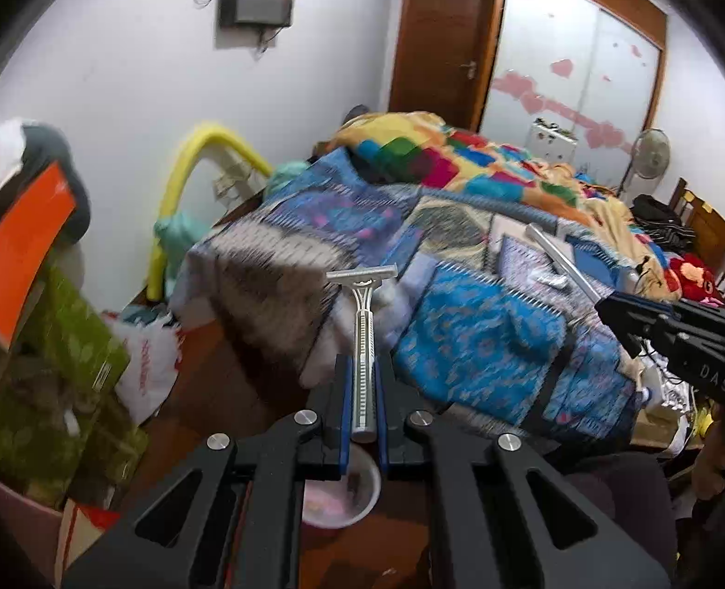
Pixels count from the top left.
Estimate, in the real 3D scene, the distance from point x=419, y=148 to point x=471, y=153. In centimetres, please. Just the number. 23.0
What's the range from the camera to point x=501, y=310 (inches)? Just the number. 15.3
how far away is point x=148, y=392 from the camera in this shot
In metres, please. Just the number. 0.585
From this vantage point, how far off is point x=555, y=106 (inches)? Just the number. 56.2
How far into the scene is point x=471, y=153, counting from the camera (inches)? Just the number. 33.4
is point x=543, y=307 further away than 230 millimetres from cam yes
